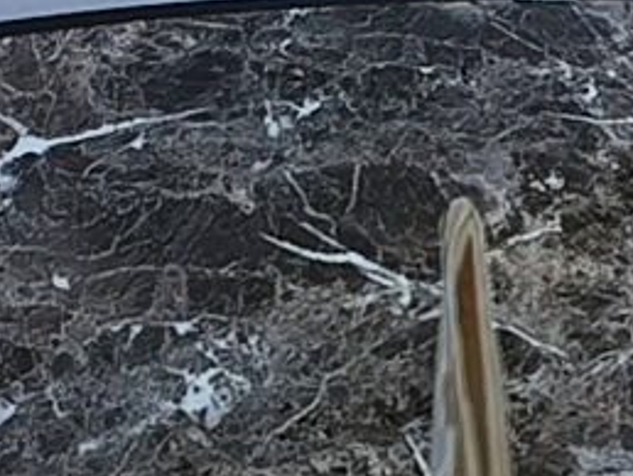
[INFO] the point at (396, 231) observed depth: 0.450 metres
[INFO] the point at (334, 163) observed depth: 0.469 metres
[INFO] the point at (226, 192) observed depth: 0.437 metres
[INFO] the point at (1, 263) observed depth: 0.379 metres
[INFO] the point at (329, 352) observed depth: 0.397 metres
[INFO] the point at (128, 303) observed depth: 0.385 metres
